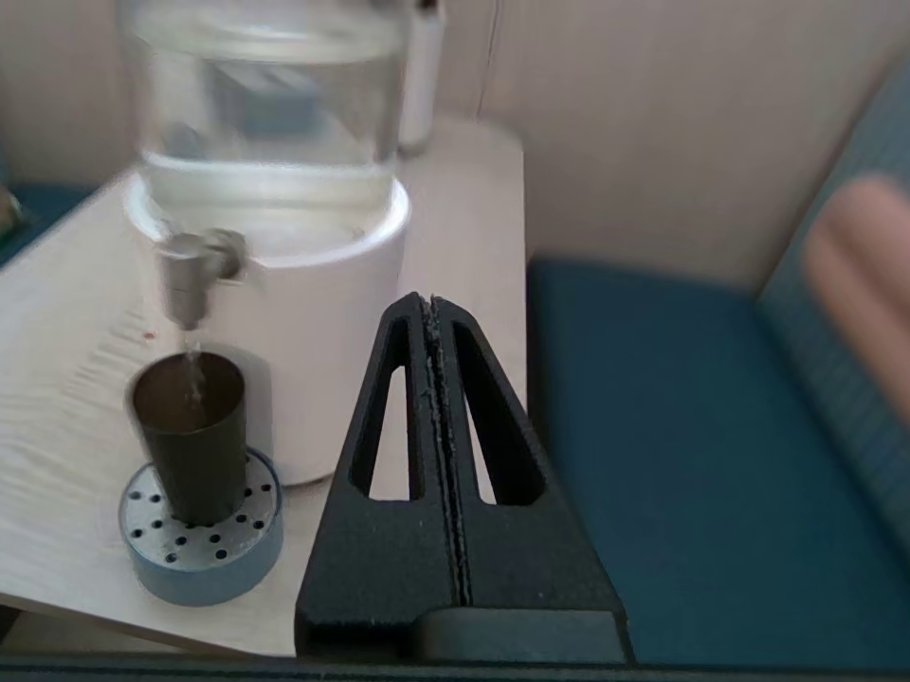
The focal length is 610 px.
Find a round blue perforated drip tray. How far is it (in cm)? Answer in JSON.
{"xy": [197, 551], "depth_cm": 43.4}
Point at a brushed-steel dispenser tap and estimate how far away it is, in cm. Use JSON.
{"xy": [192, 270], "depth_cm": 33.9}
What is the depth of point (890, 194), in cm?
104.5
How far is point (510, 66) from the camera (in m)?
1.21
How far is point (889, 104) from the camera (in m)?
1.08
